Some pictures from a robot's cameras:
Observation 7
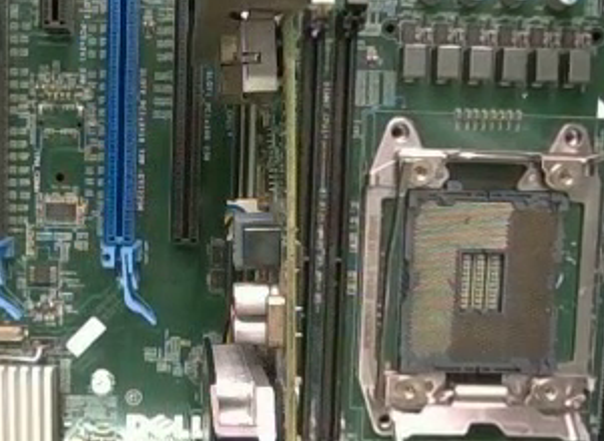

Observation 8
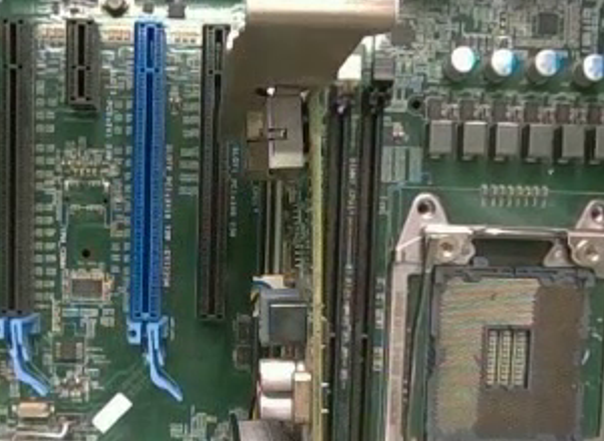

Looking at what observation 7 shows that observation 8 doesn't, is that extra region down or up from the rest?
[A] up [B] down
B
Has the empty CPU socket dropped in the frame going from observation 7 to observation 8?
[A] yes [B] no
A
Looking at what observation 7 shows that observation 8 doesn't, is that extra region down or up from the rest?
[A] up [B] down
B
